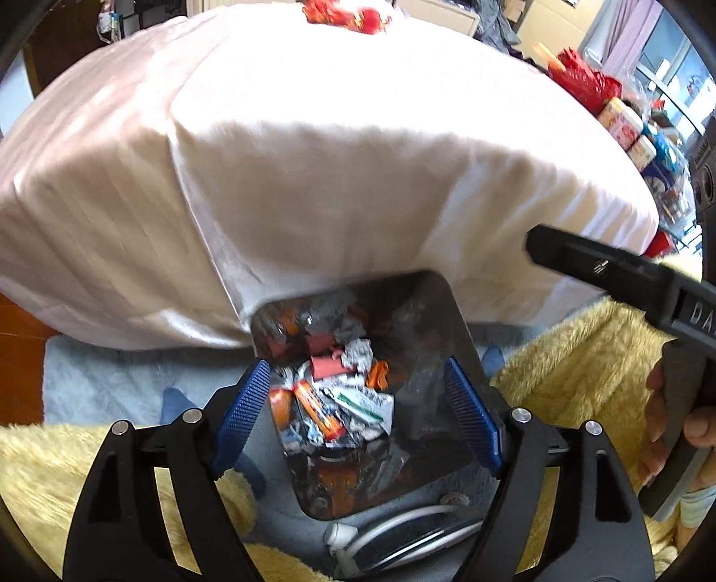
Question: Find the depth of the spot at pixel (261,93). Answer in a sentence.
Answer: That's 0.107 m.

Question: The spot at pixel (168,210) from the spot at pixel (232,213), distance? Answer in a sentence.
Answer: I get 0.042 m.

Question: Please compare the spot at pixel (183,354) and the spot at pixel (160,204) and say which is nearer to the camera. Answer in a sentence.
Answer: The spot at pixel (160,204) is in front.

